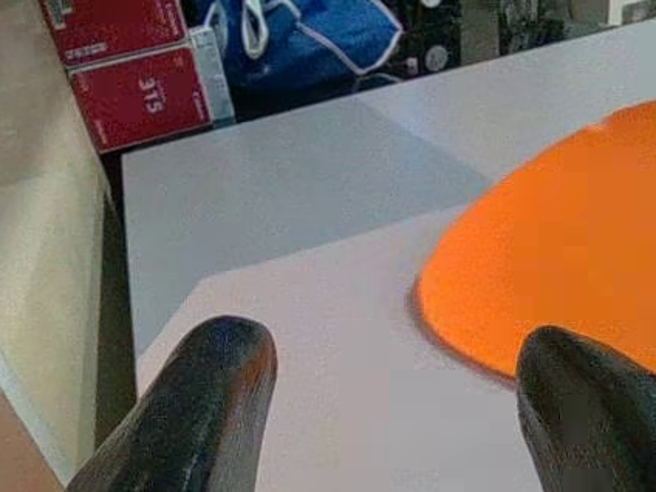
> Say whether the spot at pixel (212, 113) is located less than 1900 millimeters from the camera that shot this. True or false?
true
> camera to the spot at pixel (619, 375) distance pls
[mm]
75 millimeters
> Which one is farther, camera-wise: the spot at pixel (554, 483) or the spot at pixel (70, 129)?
the spot at pixel (70, 129)
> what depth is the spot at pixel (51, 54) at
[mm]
736 millimeters
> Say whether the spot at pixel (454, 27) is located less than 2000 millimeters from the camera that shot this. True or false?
true
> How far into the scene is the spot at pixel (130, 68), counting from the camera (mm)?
811 millimeters
